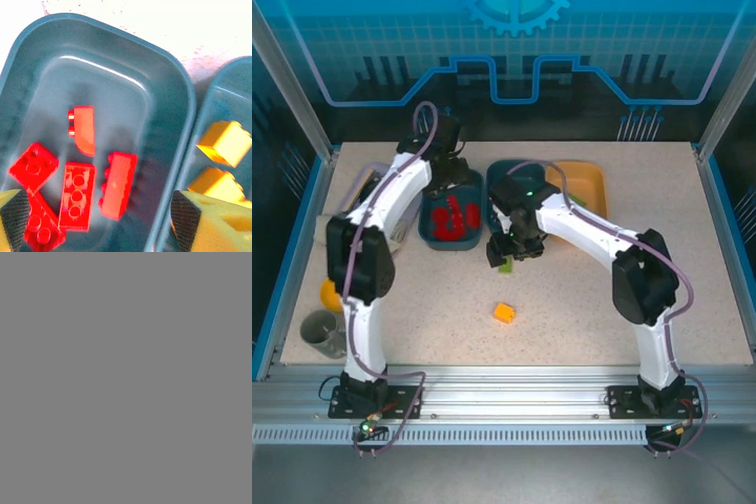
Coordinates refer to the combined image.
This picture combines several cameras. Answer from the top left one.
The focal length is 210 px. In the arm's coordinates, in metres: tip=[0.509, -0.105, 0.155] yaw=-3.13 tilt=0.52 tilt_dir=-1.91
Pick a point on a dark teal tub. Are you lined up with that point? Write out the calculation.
Dark teal tub: pixel (34, 78)
Spot straight below the gripper: (77, 160)
Error right in the picture ≈ -0.046 m
Error up in the picture ≈ 0.087 m
Picture right, in the arm's axes = (cos(yaw), sin(yaw)) = (cos(-3.13), sin(-3.13)) = (-1.000, -0.012)
Picture up, in the arm's axes = (-sin(yaw), cos(yaw)) = (0.012, -1.000)
Move = error right * picture right + error up * picture up = -0.046 * (-1.000, -0.012) + 0.087 * (0.012, -1.000) = (0.047, -0.086) m
New position = tip + move = (0.509, -0.105) + (0.047, -0.086) = (0.556, -0.191) m
Length of the move = sqrt(0.047^2 + (-0.086)^2) = 0.098 m
Lined up (within 0.02 m)? 0.098 >= 0.02, so no
